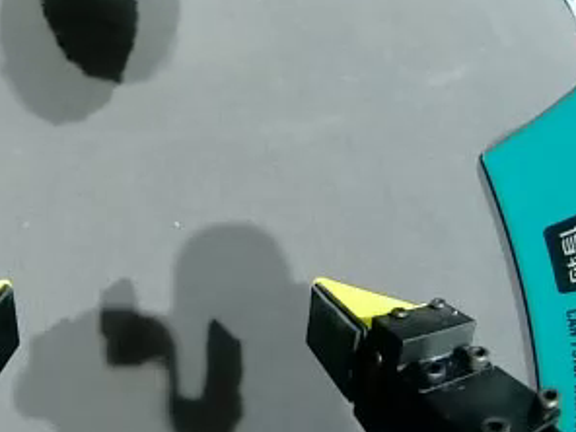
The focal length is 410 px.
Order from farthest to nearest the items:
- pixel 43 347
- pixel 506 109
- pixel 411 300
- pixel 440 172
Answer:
1. pixel 506 109
2. pixel 440 172
3. pixel 411 300
4. pixel 43 347

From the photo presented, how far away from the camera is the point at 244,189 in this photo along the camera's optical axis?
10.73 inches

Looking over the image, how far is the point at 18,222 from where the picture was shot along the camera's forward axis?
0.22 meters

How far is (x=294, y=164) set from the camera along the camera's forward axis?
0.942ft

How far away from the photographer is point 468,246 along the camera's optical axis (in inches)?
12.39

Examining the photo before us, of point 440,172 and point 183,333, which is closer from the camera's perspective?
point 183,333

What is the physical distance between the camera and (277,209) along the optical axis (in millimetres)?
276

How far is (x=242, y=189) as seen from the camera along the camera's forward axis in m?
0.27

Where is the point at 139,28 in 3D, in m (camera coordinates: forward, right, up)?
(0.279, -0.111, 0.145)

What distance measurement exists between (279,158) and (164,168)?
0.08 metres

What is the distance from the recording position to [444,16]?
14.84 inches

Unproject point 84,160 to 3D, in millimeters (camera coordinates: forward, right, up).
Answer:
(246, -133, 35)

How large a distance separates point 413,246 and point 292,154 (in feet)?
0.37

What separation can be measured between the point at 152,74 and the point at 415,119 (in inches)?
8.43

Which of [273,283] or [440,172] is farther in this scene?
[440,172]

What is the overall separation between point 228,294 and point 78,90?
0.18m

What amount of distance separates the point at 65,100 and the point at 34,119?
27 millimetres

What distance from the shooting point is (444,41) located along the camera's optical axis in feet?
1.20

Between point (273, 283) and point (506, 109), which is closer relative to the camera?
point (273, 283)

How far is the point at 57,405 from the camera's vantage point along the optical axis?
20.8cm

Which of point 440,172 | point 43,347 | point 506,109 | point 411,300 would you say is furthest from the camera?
point 506,109

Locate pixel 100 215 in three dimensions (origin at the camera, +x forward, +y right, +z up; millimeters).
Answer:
(241, -117, -1)

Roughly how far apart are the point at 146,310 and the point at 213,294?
4.2 centimetres
